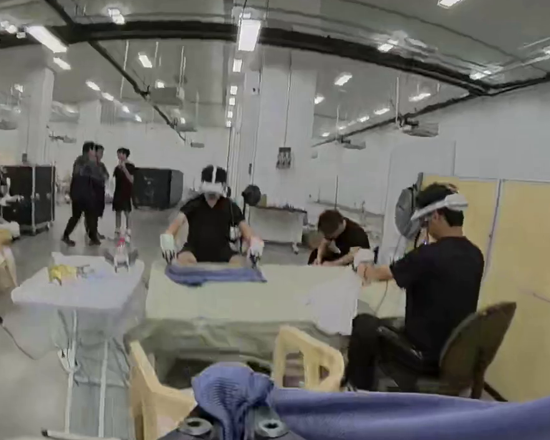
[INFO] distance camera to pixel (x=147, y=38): 5.32 m.
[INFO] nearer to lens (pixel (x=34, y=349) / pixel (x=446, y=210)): Pixel (x=446, y=210).
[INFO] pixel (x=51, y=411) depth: 1.32 m.
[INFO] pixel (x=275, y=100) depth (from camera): 6.20 m.
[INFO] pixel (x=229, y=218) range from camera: 2.96 m.
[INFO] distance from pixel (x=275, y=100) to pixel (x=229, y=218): 3.90 m.
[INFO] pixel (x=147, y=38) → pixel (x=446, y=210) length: 5.70 m.
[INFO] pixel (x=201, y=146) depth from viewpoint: 7.57 m.
